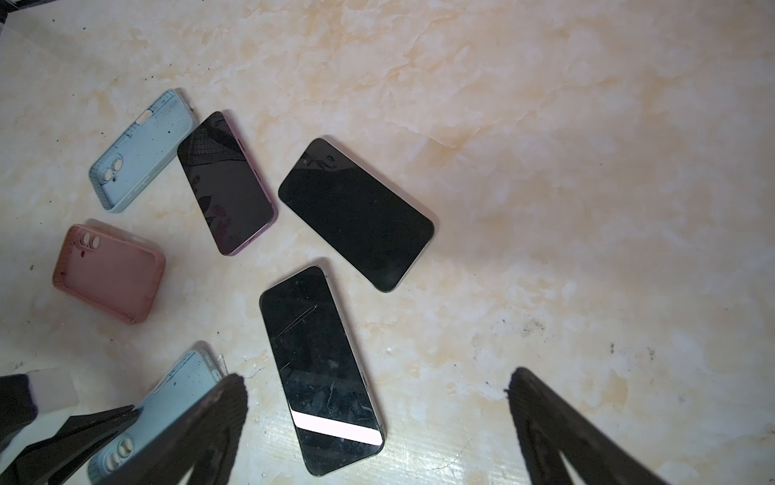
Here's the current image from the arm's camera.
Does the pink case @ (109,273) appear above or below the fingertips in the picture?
above
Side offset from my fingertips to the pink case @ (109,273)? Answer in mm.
left by 303
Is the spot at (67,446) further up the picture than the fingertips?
no
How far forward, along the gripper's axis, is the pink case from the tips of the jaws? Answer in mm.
200
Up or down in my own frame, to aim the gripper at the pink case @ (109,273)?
down
